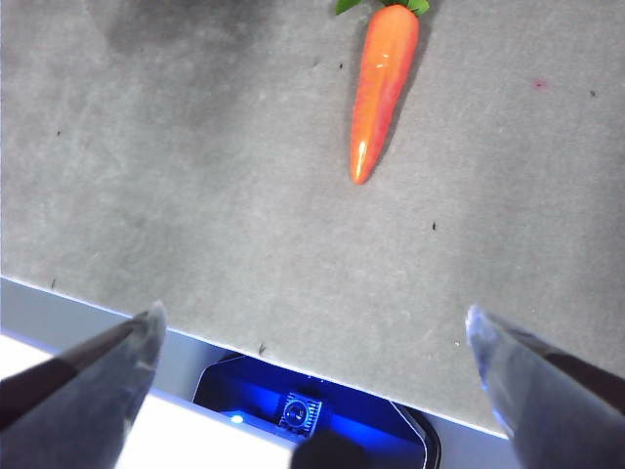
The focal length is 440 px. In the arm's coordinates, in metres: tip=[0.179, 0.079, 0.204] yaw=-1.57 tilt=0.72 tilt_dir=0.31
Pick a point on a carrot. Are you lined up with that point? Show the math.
Carrot: at (392, 41)
Where the gripper would land if it went straight down: (386, 351)
Gap right in the picture ~ 0.016 m
Gap up in the picture ~ 0.226 m
Picture right, in the arm's axes = (cos(yaw), sin(yaw)) = (cos(-1.57), sin(-1.57)) = (0.001, -1.000)
Picture up, in the arm's axes = (-sin(yaw), cos(yaw)) = (1.000, 0.001)
Move = gap right * picture right + gap up * picture up = 0.016 * (0.001, -1.000) + 0.226 * (1.000, 0.001) = (0.226, -0.016) m
New position = tip + move = (0.179, 0.079) + (0.226, -0.016) = (0.405, 0.063) m
Length of the move = sqrt(0.226**2 + (-0.016)**2) = 0.227 m
Lined up (within 0.02 m)? 0.227 >= 0.02, so no
